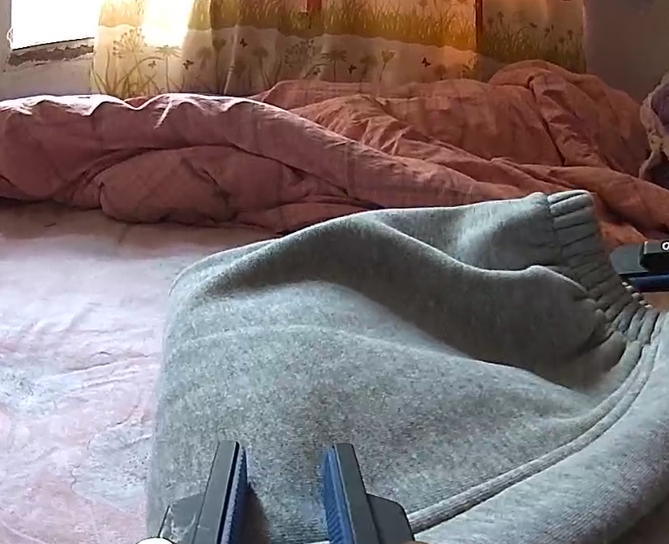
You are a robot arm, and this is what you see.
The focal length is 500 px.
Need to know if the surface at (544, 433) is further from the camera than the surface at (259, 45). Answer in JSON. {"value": false}
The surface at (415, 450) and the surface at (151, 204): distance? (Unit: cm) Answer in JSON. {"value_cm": 51.8}
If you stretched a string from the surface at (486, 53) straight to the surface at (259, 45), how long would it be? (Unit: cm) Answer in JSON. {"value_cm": 68.0}
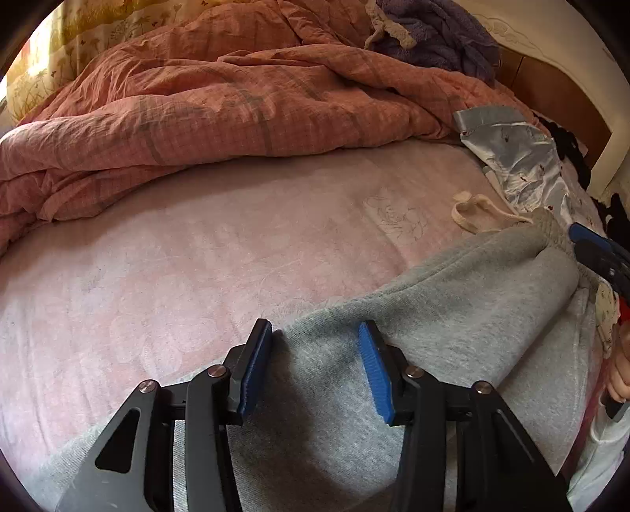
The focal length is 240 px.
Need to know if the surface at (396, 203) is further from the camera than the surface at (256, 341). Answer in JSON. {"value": true}
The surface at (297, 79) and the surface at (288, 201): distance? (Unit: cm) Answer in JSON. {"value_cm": 17.6}
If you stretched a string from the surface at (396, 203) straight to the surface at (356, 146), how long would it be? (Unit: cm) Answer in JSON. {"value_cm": 10.0}
